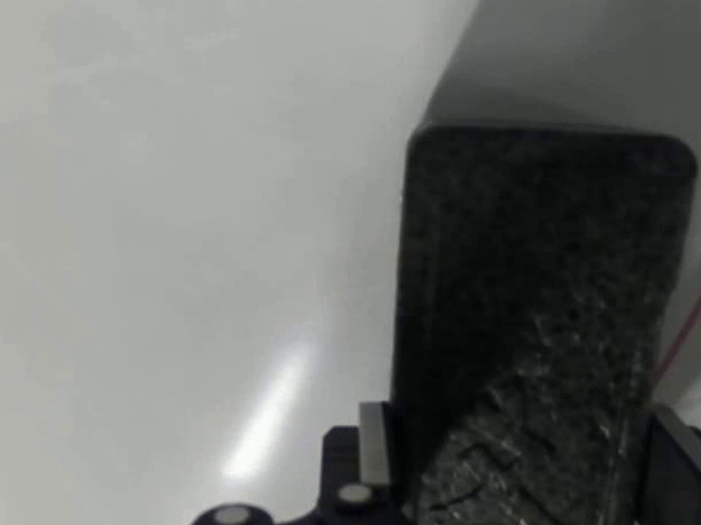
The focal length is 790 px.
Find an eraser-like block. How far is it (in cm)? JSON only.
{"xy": [545, 244], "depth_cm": 14.3}
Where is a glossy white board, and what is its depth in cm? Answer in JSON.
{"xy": [35, 228], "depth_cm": 18.5}
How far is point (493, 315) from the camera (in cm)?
14.7
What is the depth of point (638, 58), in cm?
16.2
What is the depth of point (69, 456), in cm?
20.6
